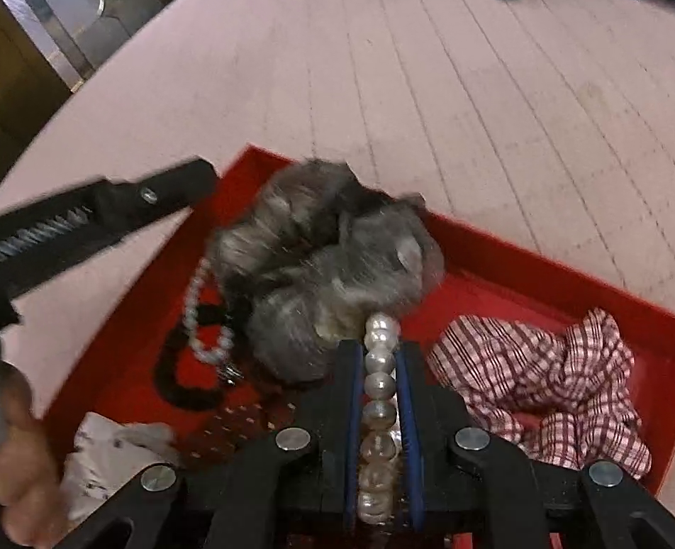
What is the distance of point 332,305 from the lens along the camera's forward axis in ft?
0.464

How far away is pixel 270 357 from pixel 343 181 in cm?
7.6

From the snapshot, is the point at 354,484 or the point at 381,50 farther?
the point at 381,50

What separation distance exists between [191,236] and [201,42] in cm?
29.2

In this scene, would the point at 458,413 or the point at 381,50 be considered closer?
the point at 458,413

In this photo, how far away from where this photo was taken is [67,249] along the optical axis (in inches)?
3.72

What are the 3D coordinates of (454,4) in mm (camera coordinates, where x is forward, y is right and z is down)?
(301, 94, -223)

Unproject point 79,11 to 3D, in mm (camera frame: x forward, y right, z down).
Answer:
(645, -536, -508)

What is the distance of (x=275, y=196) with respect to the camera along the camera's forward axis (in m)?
0.177

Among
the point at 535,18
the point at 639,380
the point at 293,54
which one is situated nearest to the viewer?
the point at 639,380

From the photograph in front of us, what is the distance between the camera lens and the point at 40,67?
2.092 feet

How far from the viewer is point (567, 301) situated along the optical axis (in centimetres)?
15.7

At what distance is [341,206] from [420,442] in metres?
0.103

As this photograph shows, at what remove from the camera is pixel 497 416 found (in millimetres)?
134

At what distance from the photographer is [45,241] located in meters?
0.090

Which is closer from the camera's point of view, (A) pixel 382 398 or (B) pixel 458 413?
(B) pixel 458 413

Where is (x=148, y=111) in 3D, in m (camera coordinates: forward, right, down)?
(0.355, -0.177, -0.145)

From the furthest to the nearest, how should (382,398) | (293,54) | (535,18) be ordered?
1. (293,54)
2. (535,18)
3. (382,398)

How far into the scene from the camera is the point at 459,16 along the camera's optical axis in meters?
0.291

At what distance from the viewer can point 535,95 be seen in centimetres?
23.2

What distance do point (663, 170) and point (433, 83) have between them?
0.511 feet

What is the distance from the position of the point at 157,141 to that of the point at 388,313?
10.66 inches

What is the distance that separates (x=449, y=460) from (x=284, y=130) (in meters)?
0.245
